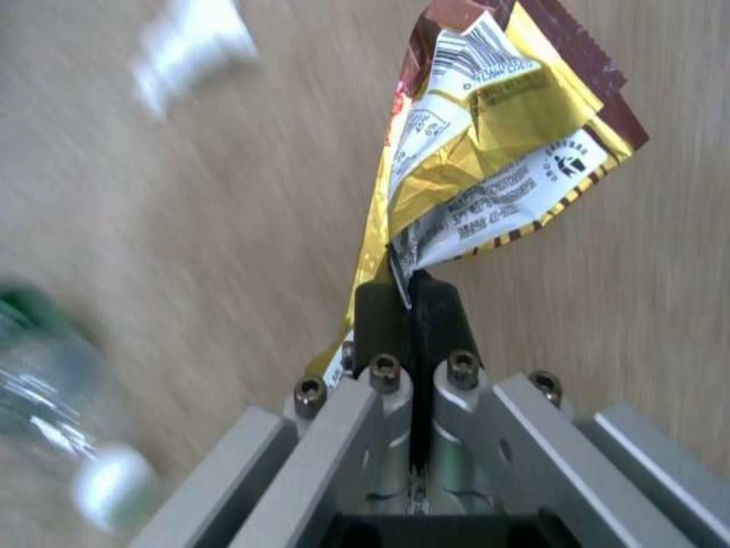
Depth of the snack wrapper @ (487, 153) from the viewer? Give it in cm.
11.4 cm
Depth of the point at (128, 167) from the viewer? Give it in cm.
26.3 cm
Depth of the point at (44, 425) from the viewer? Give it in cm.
22.8 cm
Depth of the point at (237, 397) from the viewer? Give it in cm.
20.1 cm
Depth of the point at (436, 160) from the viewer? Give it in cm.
11.6 cm
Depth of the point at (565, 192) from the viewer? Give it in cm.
11.6 cm
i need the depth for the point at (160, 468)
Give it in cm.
20.7 cm
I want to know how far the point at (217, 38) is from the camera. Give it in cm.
26.0 cm
